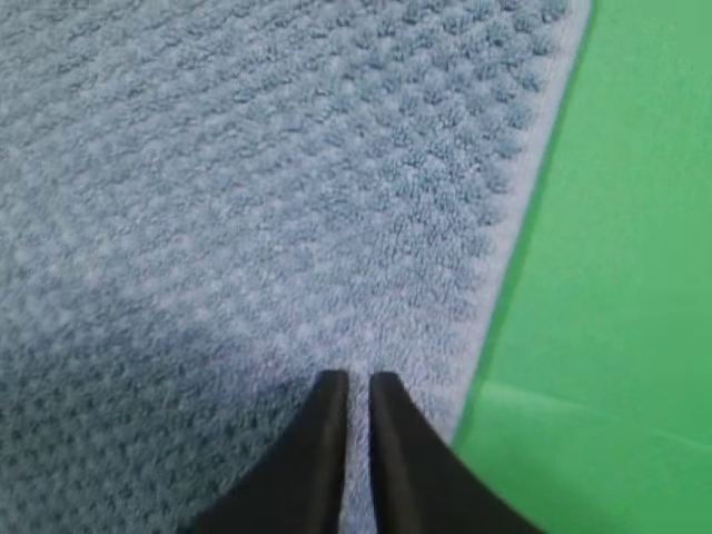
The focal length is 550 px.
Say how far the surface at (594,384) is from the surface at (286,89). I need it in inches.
4.9
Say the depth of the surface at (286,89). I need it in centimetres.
16.3
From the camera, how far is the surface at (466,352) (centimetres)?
16.1
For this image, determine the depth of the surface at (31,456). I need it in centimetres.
17.8
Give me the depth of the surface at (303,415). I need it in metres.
0.097
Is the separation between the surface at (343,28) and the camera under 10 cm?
No.
